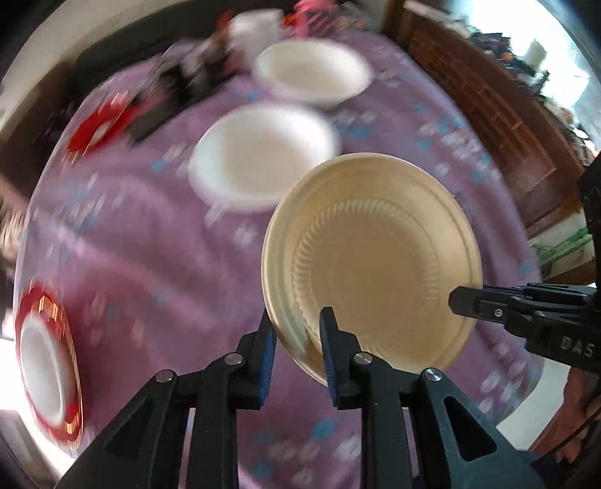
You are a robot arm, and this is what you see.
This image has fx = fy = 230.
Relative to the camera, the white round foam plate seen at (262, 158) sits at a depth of 9.0 inches.
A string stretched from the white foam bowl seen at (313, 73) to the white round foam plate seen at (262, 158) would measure 7.1 inches.
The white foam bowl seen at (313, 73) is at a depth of 10.5 inches.
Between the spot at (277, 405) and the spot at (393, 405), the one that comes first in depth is the spot at (393, 405).
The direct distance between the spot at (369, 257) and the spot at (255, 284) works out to 3.9 inches.
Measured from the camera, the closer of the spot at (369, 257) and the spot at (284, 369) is the spot at (369, 257).
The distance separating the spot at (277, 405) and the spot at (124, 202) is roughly 11.0 inches.
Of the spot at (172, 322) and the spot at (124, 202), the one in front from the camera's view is the spot at (172, 322).
